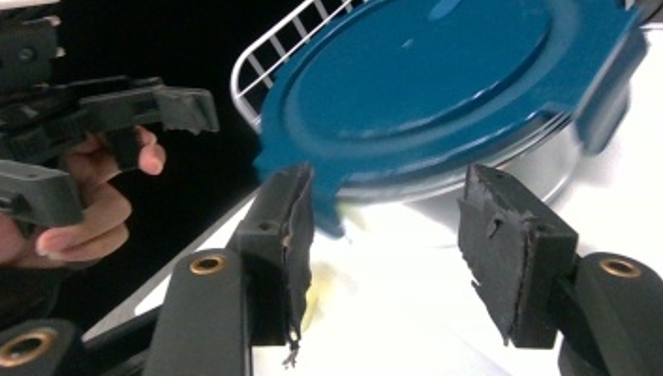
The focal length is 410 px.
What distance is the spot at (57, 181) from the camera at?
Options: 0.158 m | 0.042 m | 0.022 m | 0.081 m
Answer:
0.158 m
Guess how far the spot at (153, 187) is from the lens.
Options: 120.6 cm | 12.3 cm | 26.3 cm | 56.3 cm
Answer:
120.6 cm
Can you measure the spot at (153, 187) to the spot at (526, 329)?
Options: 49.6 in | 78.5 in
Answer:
49.6 in
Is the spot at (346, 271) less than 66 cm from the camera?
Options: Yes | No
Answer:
Yes
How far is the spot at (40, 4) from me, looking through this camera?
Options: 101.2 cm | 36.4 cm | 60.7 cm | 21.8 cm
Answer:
21.8 cm
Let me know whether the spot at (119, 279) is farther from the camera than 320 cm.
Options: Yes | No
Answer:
No
